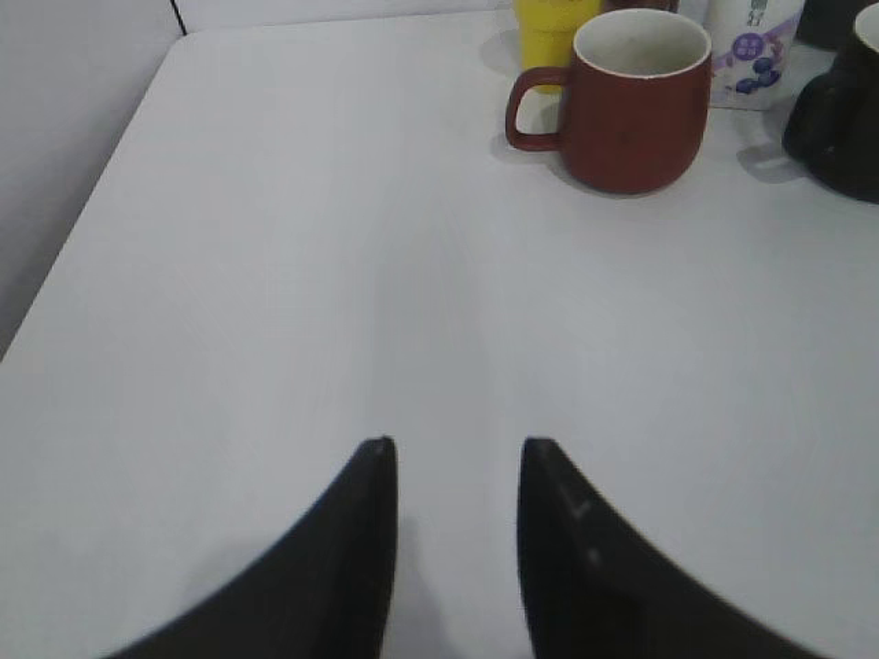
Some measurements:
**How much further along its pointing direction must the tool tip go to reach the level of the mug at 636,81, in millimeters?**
289

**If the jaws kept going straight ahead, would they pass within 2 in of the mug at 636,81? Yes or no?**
no

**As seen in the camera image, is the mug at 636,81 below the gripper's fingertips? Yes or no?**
no

